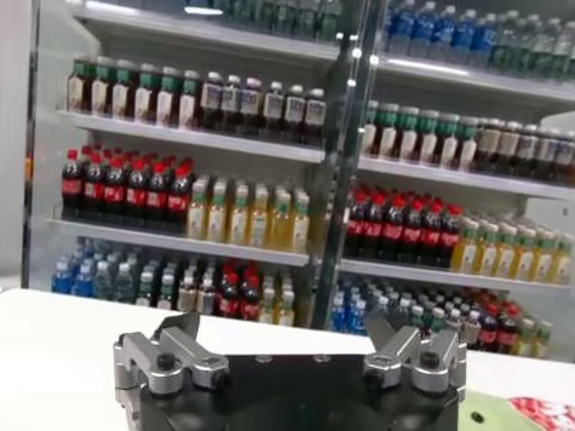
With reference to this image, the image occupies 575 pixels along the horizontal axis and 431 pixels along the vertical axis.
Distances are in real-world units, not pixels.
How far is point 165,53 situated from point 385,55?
2.679 ft

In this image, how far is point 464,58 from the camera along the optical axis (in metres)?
1.426

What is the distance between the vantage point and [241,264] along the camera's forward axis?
1520 mm

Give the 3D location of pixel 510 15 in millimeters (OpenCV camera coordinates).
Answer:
(770, -693, 1418)

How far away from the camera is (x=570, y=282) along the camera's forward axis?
155.2 cm

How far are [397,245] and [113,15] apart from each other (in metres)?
1.241

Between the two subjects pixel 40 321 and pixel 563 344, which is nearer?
pixel 40 321

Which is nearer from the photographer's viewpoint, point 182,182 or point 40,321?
point 40,321

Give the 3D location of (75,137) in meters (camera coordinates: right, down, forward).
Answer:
(-0.877, -0.322, 1.582)

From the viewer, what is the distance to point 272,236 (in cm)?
140.6

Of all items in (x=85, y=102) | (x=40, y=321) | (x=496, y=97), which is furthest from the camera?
(x=496, y=97)

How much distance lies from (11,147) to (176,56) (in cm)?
98.4

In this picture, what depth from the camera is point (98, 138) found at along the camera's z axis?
1583 mm

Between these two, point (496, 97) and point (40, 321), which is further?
point (496, 97)

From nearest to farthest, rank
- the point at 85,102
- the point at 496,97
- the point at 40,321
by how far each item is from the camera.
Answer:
the point at 40,321, the point at 85,102, the point at 496,97

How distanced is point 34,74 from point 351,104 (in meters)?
0.961

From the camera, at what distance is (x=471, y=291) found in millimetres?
1694

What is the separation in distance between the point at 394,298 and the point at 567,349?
28.02 inches

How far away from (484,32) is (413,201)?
62.5cm

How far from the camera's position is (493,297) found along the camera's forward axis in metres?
1.666

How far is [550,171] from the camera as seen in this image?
1.511 m

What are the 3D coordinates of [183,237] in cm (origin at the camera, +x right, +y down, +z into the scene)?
(-35.7, 7.7, 133.5)

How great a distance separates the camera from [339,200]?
4.218 ft
